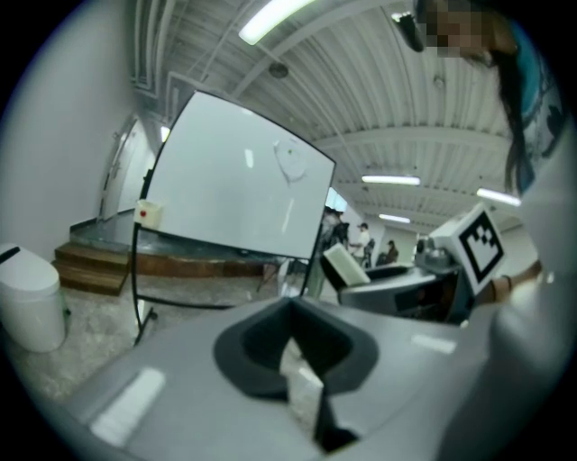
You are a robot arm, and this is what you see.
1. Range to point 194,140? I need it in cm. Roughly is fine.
60 cm
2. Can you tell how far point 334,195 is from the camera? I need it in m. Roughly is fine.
3.96 m
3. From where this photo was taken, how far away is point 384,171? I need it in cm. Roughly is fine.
254 cm
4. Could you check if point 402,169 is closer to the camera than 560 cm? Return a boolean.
True
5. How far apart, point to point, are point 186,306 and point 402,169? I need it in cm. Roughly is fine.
388 cm
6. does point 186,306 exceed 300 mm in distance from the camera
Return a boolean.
True
